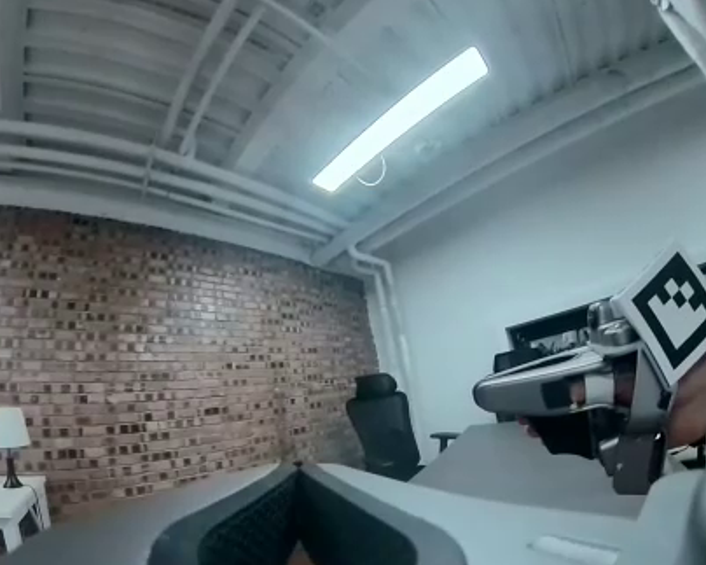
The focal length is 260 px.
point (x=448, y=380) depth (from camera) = 91 inches
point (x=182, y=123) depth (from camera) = 57 inches
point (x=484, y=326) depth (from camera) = 88 inches
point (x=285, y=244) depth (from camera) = 98 inches
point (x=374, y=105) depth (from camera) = 72 inches
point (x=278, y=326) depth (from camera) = 81 inches
